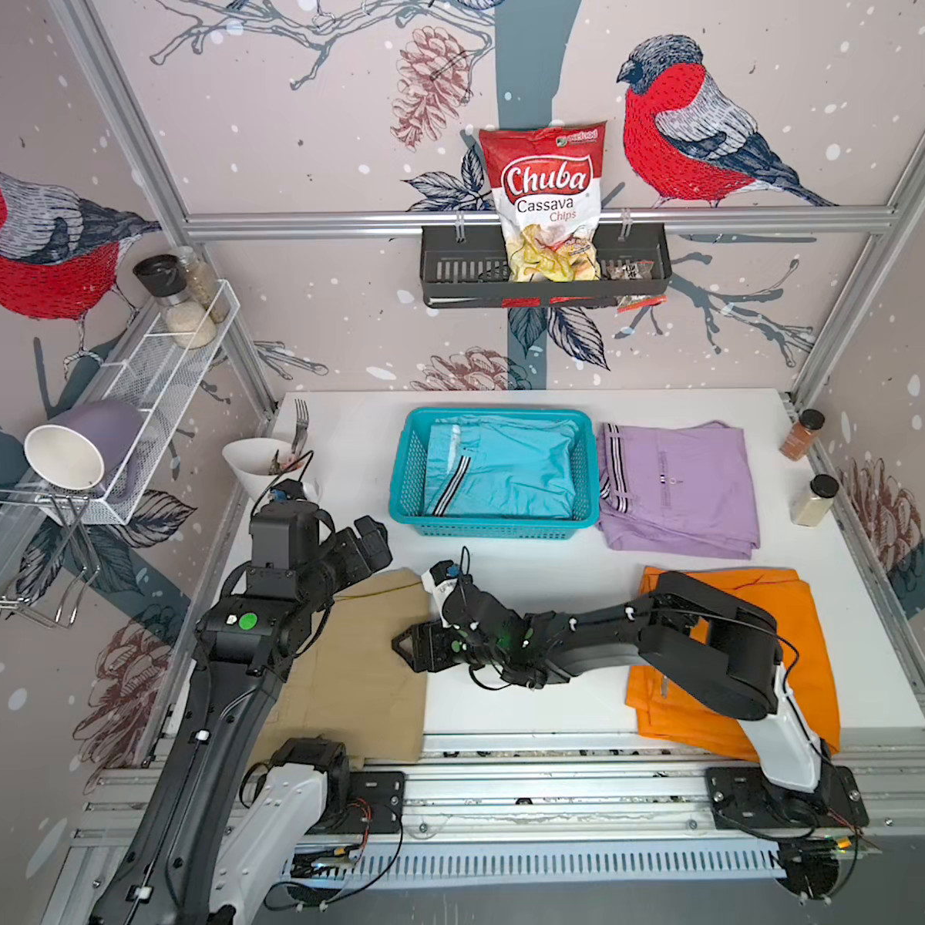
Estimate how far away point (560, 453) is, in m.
1.06
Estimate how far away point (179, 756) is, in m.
0.43
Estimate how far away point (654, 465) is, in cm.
109.2
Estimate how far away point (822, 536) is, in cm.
101.9
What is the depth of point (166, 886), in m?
0.38
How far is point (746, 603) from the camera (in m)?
0.54
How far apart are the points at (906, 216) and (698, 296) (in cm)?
34.7
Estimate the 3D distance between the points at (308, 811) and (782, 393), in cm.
117.0
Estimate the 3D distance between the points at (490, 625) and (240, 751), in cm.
30.9
